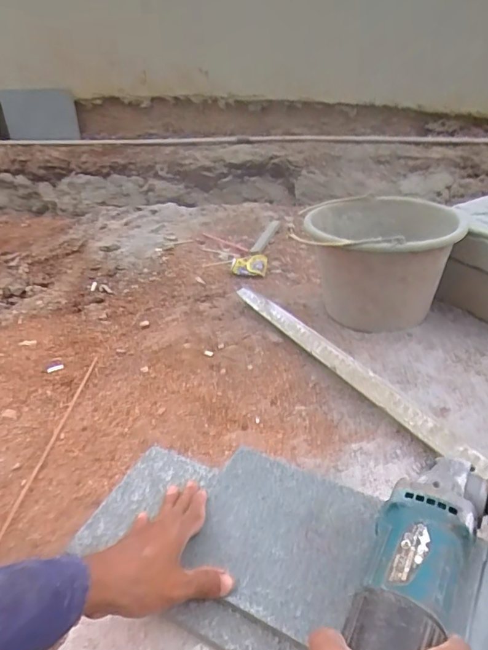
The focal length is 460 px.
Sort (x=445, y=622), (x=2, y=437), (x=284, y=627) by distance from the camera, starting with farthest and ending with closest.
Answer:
(x=2, y=437), (x=284, y=627), (x=445, y=622)

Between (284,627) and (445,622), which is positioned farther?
(284,627)

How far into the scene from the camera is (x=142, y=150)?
2.693m

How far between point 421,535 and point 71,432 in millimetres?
590

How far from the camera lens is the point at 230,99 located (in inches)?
89.73

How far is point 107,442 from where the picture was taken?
2.365 ft

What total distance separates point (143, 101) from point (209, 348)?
201.6cm

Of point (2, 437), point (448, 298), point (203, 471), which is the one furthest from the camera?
point (448, 298)

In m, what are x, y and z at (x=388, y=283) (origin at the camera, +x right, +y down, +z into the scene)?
(0.251, -0.072, 0.800)

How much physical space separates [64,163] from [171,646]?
2.638 meters

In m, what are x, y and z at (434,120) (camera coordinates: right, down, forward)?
(0.861, -0.925, 2.088)

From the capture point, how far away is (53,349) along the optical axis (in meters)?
1.006

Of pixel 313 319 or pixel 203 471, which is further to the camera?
pixel 313 319

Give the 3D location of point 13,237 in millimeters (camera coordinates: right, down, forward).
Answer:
(-935, -355, 1870)

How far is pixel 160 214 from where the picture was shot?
1.657m

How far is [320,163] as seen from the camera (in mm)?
2103

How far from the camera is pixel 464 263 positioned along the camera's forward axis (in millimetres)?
846

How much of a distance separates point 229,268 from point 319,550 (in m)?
0.894

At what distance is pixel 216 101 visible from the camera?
7.573 feet

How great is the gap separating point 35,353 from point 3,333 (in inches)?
5.44

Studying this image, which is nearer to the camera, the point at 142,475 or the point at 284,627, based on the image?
the point at 284,627

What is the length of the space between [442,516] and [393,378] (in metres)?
0.427

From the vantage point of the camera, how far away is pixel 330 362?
2.488 feet
